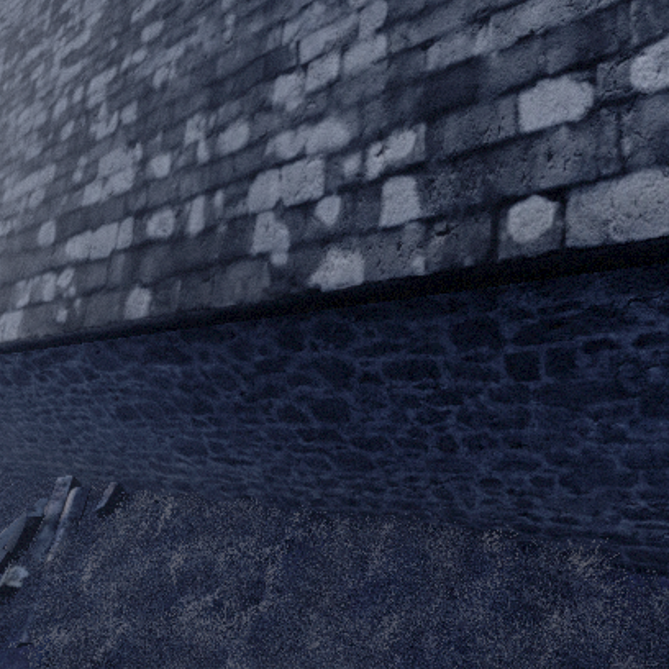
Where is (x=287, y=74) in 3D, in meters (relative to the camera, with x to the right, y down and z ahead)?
(-0.30, -1.82, 3.91)

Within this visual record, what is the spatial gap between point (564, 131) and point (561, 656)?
3.22m

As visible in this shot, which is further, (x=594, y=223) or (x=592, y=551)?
(x=592, y=551)

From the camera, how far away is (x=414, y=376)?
142 inches

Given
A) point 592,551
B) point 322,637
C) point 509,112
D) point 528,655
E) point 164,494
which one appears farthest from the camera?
point 164,494

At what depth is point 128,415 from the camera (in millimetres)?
6031

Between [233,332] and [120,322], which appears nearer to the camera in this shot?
[233,332]

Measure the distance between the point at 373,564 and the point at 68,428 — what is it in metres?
4.57

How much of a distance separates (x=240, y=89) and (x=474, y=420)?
9.97 ft

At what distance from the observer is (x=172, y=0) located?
517 cm

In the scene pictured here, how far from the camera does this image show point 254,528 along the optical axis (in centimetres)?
551

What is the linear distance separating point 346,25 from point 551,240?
2196mm

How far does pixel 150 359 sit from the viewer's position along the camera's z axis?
201 inches

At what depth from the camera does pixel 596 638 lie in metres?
3.16

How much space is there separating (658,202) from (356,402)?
2.51 metres

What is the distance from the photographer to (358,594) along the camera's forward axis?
437 centimetres

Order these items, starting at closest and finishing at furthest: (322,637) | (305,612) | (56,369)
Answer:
(322,637) → (305,612) → (56,369)

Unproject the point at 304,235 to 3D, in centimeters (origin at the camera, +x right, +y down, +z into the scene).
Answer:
(-18, -63, 349)

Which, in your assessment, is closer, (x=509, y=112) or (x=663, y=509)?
(x=509, y=112)

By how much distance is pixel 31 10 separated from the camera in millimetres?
7566

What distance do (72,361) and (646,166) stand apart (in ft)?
18.2

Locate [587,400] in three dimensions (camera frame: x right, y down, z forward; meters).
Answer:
(1.56, 0.41, 3.03)

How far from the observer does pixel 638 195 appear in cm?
224
